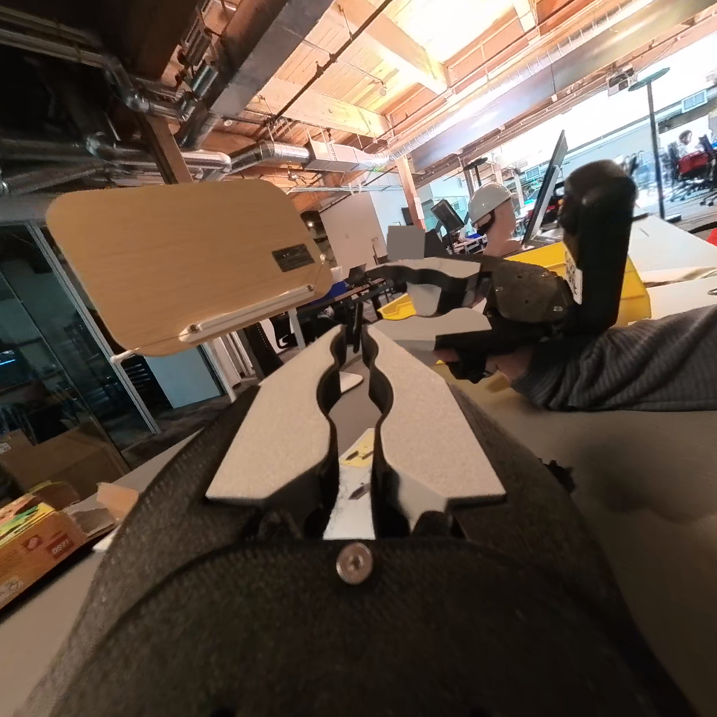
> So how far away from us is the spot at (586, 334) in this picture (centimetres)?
22.8
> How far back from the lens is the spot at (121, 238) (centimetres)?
39.0
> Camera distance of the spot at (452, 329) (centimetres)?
21.8
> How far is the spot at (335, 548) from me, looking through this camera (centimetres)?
5.2
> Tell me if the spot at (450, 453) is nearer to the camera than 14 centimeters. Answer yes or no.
yes
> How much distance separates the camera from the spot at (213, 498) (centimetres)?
6.4
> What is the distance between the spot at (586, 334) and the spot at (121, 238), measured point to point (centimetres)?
52.5
